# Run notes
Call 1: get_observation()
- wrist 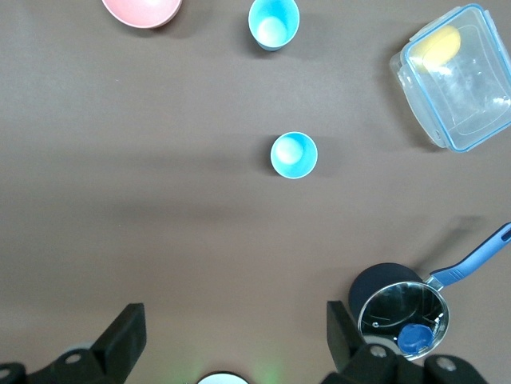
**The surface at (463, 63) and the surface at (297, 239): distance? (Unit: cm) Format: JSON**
{"estimate_cm": 41.5}

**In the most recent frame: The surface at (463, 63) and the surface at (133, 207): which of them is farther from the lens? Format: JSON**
{"estimate": "surface at (133, 207)"}

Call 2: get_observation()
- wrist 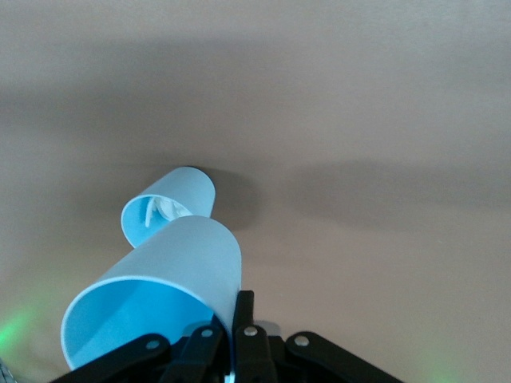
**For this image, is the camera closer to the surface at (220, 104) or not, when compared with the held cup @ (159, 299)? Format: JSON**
{"estimate": false}

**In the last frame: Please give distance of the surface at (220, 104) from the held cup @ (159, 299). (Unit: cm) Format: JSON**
{"estimate_cm": 18.9}

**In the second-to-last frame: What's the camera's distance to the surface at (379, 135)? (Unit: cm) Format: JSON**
{"estimate_cm": 57.4}

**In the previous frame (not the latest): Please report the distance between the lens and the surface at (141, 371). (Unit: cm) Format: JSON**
{"estimate_cm": 70.2}

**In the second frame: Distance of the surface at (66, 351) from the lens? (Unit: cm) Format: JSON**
{"estimate_cm": 13.3}

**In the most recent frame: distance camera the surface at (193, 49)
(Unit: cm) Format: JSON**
{"estimate_cm": 27.9}

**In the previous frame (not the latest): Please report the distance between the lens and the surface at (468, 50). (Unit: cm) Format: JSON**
{"estimate_cm": 48.9}

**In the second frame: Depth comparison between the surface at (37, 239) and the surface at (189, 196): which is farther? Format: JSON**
{"estimate": "surface at (37, 239)"}

